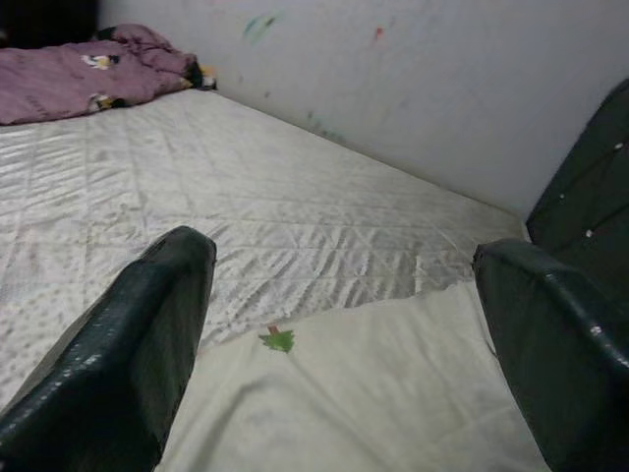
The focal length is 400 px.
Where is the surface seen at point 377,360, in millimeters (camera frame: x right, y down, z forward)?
(67, 135, 419)

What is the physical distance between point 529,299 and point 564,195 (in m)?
1.239

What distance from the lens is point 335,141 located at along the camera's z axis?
1.481m

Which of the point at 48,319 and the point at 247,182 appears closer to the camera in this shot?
the point at 48,319

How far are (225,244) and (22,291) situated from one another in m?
0.320

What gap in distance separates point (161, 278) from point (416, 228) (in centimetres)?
103.5

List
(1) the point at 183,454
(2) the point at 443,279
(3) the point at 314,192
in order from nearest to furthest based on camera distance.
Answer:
(1) the point at 183,454
(2) the point at 443,279
(3) the point at 314,192

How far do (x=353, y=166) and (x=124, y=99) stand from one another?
722 millimetres

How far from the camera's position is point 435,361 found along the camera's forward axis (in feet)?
1.410

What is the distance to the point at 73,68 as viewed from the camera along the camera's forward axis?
1.232 metres

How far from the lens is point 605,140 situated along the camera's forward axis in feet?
3.316

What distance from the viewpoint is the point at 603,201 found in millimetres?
898

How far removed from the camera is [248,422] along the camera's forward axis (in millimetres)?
366

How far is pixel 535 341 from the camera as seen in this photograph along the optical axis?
76 mm

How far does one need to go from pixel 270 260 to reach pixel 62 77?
915 mm

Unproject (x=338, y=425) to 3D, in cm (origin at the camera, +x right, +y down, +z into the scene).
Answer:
(2.2, 17.1, 35.2)

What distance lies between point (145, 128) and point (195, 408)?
0.913 meters

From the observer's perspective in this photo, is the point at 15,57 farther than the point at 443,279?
Yes

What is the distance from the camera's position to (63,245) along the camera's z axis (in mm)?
637

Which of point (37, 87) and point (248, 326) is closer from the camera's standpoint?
point (248, 326)

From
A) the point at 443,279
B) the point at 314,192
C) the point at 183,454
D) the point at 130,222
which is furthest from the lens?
the point at 314,192

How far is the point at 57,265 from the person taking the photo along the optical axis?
0.599 m

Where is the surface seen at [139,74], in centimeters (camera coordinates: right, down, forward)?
(-59.1, -53.1, 135.0)
